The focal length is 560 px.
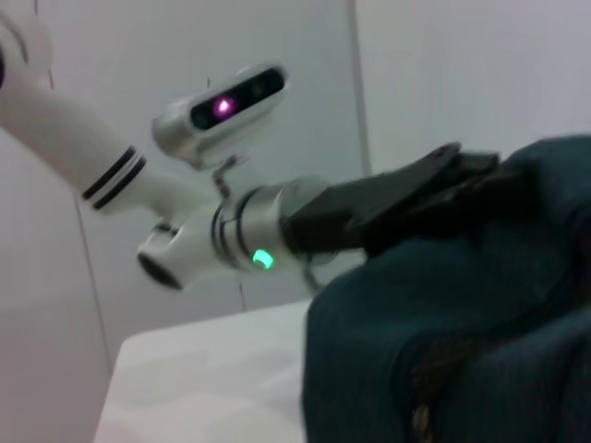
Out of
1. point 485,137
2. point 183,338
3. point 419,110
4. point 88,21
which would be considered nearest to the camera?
point 183,338

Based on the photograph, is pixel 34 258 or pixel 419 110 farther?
pixel 34 258

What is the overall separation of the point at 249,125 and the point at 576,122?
1.563 ft

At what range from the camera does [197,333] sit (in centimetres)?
73.7

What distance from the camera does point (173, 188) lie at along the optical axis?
1.592 feet

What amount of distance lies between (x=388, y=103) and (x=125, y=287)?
0.785 m

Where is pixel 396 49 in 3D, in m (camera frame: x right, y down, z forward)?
(0.193, -0.354, 1.141)

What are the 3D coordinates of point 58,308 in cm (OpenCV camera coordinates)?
(-60.5, 21.2, 140.6)

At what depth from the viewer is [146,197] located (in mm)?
482

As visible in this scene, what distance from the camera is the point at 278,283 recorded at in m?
1.448

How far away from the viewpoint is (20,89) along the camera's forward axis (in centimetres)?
43.5

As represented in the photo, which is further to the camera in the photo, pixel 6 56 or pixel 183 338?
pixel 183 338

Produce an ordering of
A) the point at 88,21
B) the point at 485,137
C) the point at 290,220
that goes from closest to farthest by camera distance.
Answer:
the point at 290,220 < the point at 485,137 < the point at 88,21

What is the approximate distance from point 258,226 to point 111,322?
3.809 ft

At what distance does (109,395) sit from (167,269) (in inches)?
7.92

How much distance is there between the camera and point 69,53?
50.90 inches

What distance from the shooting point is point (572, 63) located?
677 mm

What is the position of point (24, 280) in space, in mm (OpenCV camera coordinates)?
(-678, 138, 1381)

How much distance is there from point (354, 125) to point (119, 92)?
0.564 metres

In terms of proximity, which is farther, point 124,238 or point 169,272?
point 124,238

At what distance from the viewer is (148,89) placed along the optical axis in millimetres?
1326

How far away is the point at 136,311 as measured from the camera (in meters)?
1.427

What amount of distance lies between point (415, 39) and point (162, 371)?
0.758 metres
